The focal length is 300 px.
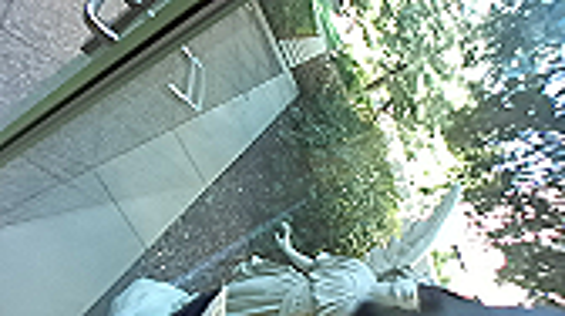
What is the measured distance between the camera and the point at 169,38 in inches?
21.02

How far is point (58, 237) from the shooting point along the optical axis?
100.7 cm

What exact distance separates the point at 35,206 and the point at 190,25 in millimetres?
877

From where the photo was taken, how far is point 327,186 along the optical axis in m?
0.527

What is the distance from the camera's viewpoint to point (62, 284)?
1.017 meters

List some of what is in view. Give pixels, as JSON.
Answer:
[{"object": "curved metal handle", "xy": [102, 25]}, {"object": "pale winged statue", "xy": [321, 280]}]

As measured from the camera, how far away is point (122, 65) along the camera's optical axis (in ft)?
2.008

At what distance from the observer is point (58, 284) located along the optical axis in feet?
3.332

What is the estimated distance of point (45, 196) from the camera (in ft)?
3.164

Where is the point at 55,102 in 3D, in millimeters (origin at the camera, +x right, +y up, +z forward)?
(-575, 141, 772)

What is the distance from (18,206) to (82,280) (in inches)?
12.27

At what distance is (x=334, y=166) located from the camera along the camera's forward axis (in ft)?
1.647

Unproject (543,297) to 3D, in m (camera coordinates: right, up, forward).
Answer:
(0.356, -0.191, 0.413)

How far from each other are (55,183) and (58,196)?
0.151 ft

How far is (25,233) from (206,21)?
3.242 feet
